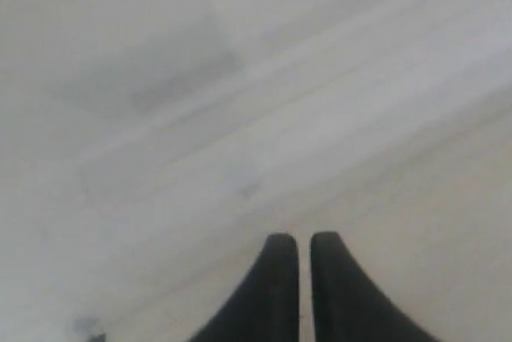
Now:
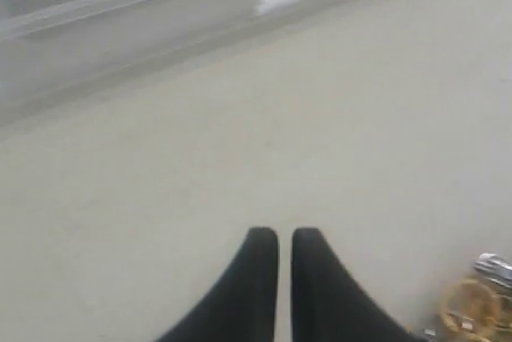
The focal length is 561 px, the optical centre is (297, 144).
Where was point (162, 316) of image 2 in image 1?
out of view
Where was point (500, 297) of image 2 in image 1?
out of view
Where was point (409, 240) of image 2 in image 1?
out of view
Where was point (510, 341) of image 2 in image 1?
out of view
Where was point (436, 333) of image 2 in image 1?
out of view
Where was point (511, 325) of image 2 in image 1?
out of view
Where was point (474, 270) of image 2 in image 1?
out of view
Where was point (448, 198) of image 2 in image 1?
out of view
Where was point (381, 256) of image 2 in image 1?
out of view
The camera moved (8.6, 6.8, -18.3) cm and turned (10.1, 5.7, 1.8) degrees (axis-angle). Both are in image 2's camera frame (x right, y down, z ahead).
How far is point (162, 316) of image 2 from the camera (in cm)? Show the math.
Same point in image 1: out of view, so can't triangulate
Depth ≈ 27.2 cm
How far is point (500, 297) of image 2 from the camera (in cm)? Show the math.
Same point in image 1: out of view, so can't triangulate
Depth ≈ 29.6 cm
